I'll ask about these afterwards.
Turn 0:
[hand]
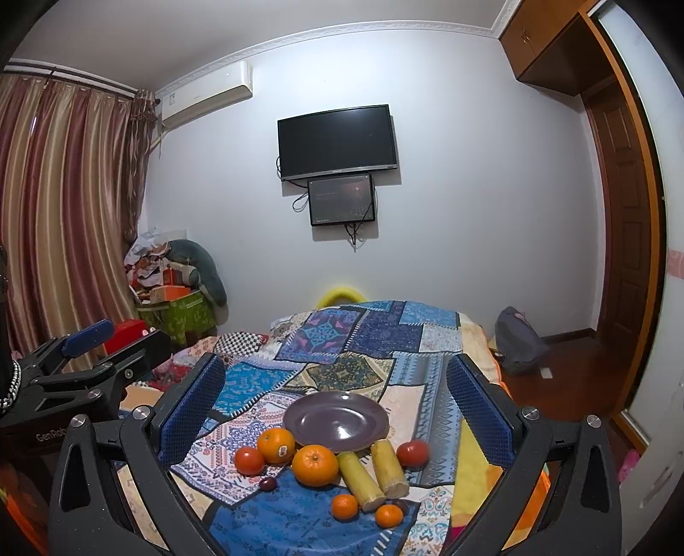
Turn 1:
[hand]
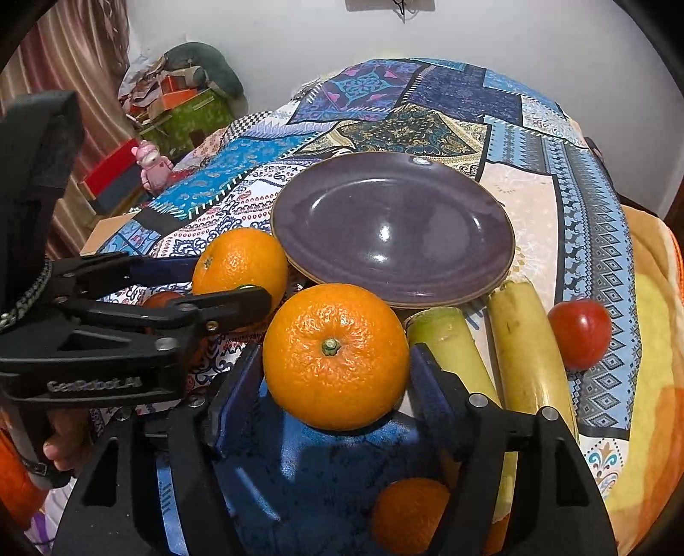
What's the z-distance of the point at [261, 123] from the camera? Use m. 0.45m
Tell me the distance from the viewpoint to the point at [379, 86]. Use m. 0.40m
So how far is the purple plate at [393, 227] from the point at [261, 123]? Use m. 0.42m
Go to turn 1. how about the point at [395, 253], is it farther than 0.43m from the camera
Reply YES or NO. NO
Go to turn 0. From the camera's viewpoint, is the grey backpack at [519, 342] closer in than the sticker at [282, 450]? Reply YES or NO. NO
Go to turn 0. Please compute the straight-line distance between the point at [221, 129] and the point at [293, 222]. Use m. 0.96m
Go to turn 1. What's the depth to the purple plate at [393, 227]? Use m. 0.20m
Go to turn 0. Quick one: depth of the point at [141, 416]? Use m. 0.06m
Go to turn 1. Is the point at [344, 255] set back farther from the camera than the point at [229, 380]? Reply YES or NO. YES
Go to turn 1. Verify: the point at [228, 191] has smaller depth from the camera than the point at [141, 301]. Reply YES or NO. NO
